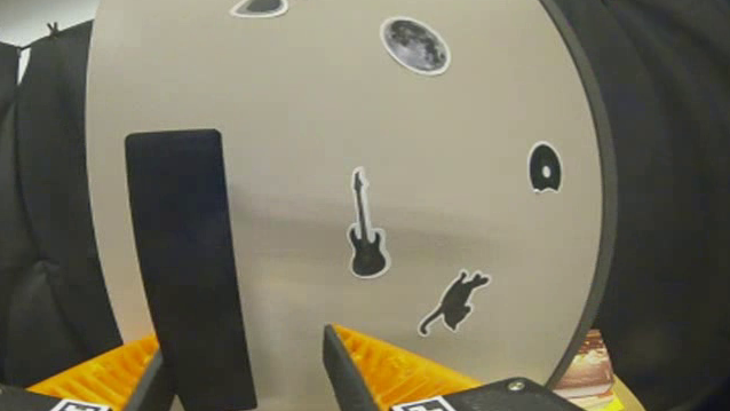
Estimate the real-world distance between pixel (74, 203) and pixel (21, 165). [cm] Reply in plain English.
About 27 centimeters.

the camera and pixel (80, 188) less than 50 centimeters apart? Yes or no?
no

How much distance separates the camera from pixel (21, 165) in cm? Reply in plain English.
I'd say 77 centimeters.

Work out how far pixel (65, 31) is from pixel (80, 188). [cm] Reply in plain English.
Just about 70 centimeters.

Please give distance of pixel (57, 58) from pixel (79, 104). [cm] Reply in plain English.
I'd say 28 centimeters.

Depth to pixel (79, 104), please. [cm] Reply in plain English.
I'd estimate 82 centimeters.

